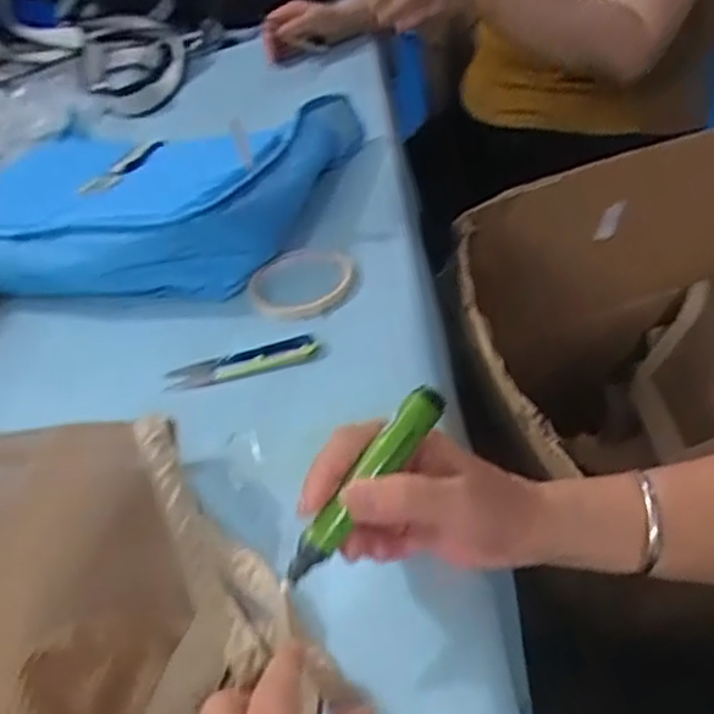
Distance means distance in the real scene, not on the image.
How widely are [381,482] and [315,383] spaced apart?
0.214 meters

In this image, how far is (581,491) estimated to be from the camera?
39.6cm

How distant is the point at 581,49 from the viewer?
901 mm

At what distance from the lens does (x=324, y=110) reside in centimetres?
76.1

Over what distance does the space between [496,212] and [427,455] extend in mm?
432

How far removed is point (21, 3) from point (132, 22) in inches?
5.46

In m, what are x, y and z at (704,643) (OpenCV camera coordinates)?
(0.242, 0.200, 0.519)

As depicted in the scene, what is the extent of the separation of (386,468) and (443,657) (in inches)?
4.02

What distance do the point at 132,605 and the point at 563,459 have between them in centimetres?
30.9

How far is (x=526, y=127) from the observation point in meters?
0.946

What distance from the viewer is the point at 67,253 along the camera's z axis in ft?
2.049

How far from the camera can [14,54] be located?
3.227 feet

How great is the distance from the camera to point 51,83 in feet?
3.204

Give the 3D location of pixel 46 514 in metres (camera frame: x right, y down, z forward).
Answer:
(-0.203, 0.103, 0.487)

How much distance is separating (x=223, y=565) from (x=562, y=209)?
0.532 m

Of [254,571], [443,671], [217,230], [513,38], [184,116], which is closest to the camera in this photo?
[443,671]

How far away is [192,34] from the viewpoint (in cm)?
112.3

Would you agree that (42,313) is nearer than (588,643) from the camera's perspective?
No

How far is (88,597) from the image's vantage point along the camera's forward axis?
50.0cm

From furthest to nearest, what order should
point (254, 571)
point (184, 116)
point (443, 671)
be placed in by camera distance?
point (184, 116), point (254, 571), point (443, 671)

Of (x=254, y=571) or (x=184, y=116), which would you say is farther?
(x=184, y=116)

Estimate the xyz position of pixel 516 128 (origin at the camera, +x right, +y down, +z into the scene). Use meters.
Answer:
(0.202, -0.289, 0.947)

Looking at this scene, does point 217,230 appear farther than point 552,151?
No
